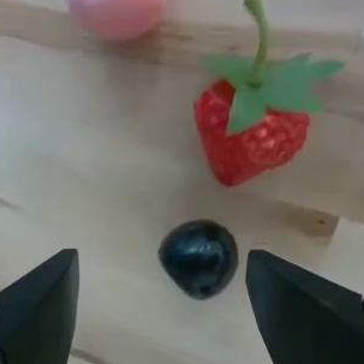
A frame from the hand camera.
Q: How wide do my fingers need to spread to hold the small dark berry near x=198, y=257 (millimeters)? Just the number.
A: 25
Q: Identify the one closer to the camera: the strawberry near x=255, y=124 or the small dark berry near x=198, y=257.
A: strawberry
